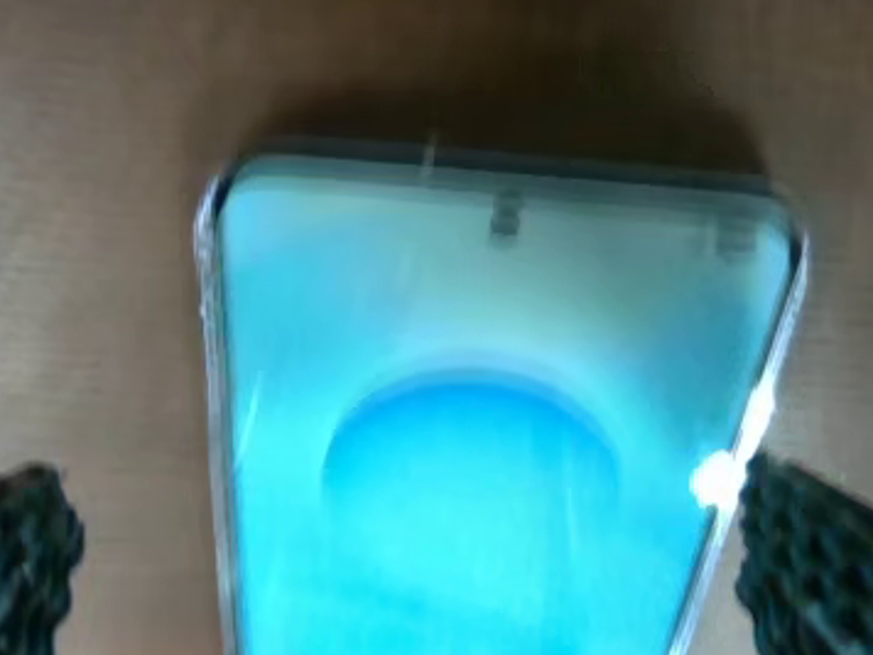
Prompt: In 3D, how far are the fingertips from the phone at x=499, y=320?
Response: 2.5 cm.

